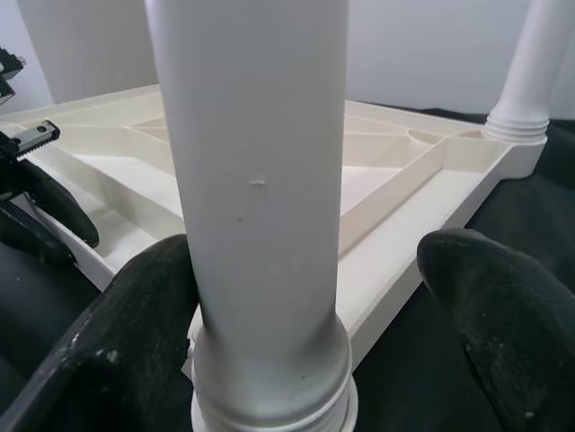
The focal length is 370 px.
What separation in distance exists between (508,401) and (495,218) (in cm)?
24.1

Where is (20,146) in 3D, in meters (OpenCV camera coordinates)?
(-0.179, -0.043, 0.242)

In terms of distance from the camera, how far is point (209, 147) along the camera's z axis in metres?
0.066

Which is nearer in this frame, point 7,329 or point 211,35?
point 211,35

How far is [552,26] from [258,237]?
1.187ft

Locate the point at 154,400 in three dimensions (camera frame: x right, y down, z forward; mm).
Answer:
(-23, 33, 62)

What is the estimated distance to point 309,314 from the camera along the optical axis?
0.080 metres

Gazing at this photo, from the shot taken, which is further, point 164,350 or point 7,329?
point 7,329

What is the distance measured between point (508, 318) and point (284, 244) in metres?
0.044

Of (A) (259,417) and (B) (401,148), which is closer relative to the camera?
(A) (259,417)

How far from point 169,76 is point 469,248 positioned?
0.238 feet

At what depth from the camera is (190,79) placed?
0.063 m

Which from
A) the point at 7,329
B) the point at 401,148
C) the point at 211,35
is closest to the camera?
the point at 211,35

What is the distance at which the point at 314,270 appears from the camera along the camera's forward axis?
7.7cm

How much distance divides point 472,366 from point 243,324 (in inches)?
1.93

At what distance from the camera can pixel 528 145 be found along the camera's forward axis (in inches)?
12.45

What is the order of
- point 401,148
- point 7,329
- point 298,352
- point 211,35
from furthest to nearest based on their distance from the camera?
point 401,148 > point 7,329 > point 298,352 > point 211,35

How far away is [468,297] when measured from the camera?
7.6 cm

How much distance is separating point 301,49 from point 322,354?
0.066 m

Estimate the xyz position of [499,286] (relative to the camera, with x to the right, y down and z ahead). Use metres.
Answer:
(0.041, 0.015, 0.069)

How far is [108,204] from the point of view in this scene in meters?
0.302

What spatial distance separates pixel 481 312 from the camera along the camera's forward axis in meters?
0.072

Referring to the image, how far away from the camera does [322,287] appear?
3.19 inches
